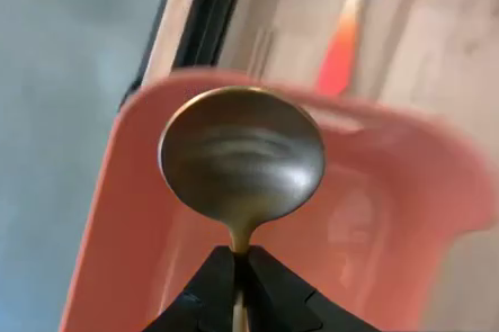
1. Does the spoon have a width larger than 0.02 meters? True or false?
True.
